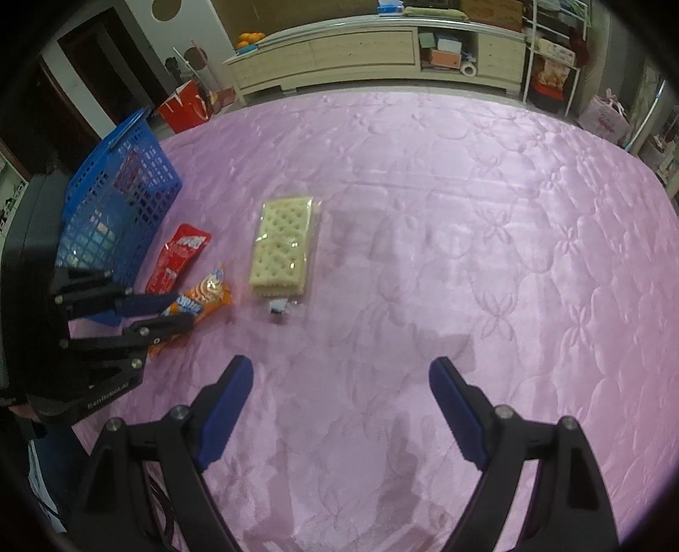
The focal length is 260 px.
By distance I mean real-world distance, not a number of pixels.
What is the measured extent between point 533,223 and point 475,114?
6.85 inches

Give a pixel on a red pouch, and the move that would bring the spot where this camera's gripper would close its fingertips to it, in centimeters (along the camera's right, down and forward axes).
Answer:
(180, 255), offset (-16.3, -6.9, 9.7)

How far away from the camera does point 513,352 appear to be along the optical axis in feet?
0.438

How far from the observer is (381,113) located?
261mm

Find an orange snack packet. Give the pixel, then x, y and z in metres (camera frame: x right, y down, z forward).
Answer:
(210,293), at (-0.097, 0.004, 0.177)

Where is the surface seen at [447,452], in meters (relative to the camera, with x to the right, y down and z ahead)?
(0.062, 0.095, 0.120)

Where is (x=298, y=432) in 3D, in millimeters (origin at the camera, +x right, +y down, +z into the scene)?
(-26, 90, 143)

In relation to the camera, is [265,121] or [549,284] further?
[265,121]

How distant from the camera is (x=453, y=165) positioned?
0.669ft

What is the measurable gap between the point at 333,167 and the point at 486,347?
204 mm

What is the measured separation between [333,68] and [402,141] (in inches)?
53.41

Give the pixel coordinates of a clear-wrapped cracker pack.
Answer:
(282,251)

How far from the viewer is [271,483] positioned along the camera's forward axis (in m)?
0.130

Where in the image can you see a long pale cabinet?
(361, 51)

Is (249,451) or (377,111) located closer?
(249,451)

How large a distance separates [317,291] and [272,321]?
3.9 centimetres

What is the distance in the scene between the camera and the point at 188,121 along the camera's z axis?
1.181 m

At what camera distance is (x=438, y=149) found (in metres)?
0.216

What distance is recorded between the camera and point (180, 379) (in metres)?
0.174

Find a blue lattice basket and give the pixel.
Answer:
(123,200)

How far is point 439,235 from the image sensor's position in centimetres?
17.8
